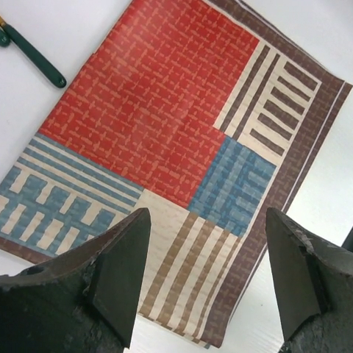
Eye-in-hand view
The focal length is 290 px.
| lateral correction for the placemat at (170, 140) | Left. |
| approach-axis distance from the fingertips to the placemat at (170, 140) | 6.8 inches. |
